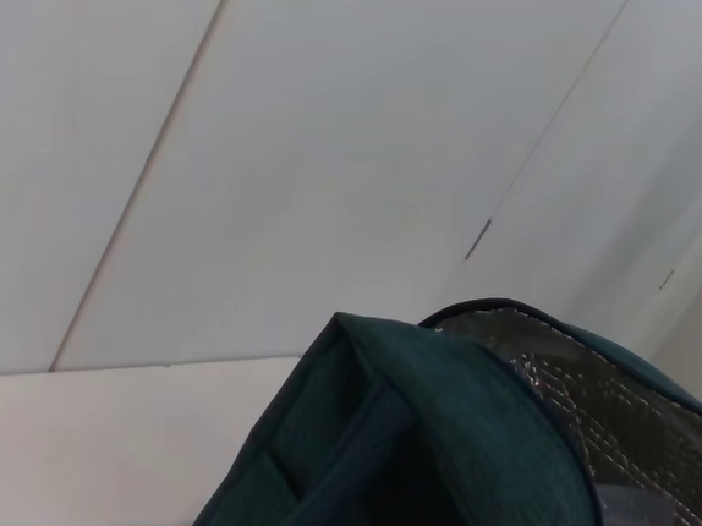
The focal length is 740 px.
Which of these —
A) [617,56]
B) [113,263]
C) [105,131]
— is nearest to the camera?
[105,131]

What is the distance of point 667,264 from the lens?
3.981 feet

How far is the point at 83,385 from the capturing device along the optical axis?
413mm

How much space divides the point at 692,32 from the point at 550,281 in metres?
0.30

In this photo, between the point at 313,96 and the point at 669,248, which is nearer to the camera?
the point at 313,96

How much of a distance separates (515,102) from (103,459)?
0.39 m

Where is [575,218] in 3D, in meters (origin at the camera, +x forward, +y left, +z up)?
(0.805, -0.240, 0.048)

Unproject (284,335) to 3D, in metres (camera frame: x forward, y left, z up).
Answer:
(0.542, 0.049, -0.053)

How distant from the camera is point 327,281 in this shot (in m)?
0.54

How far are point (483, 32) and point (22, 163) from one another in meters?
0.31

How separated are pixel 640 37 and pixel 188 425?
50.5 cm

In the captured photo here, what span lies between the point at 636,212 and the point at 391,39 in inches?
24.01

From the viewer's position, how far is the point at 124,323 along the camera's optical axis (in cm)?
41.8

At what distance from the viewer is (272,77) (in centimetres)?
38.5

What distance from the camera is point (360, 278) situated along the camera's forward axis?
56.8cm

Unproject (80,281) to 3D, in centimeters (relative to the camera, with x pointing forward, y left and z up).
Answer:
(37.7, 13.7, -1.0)

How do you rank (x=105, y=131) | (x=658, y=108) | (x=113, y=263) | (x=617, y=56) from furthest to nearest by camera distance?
(x=658, y=108) > (x=617, y=56) > (x=113, y=263) > (x=105, y=131)

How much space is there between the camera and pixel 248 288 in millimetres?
478

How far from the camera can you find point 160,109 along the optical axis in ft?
1.14

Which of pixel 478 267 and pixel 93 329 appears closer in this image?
pixel 93 329

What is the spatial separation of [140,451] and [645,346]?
130.0 centimetres

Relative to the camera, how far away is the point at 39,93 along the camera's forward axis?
302 millimetres

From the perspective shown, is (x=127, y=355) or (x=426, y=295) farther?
(x=426, y=295)
